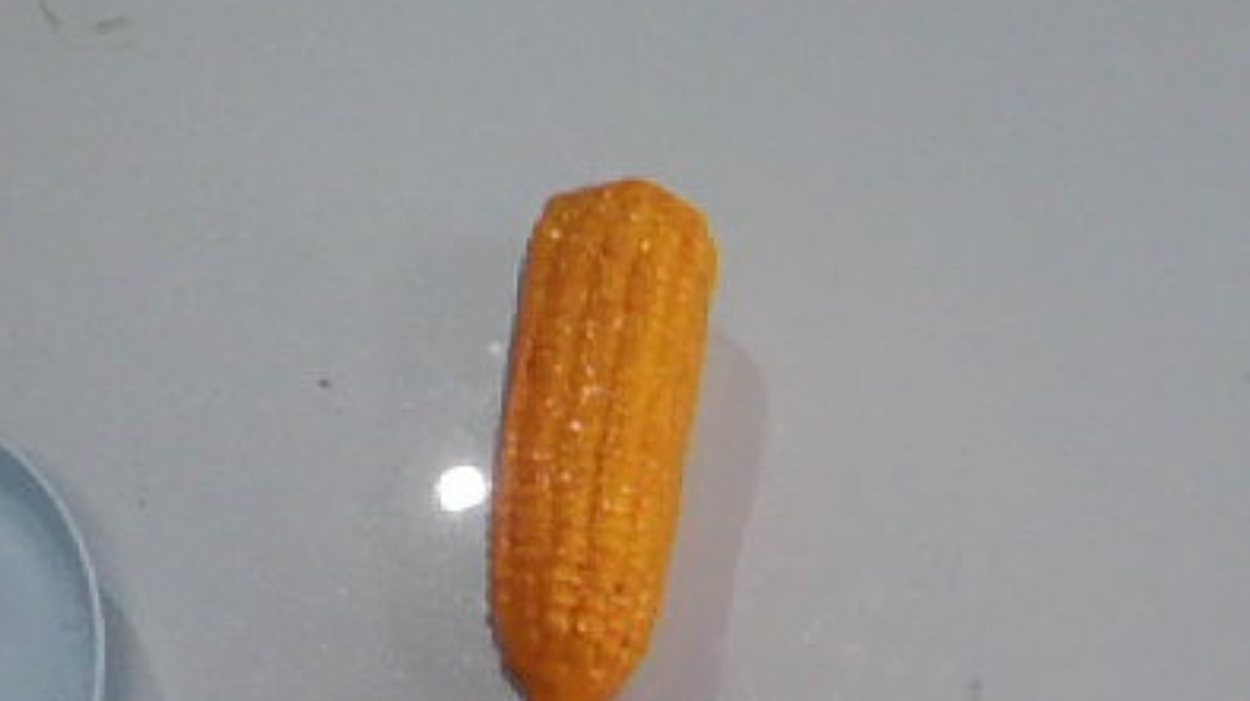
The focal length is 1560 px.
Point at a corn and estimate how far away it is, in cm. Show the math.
Pixel: (617, 268)
Edges: (504, 439), (683, 465)
Apparent span = √((683 - 504)² + (465 - 439)²) = 181 px
True span ≈ 4.1 cm
Depth = focal length × true span / apparent span = 1560 × 4.1 / 181 = 35.3 cm
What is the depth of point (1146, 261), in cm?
39.7
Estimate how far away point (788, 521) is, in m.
0.374
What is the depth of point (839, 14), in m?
0.447
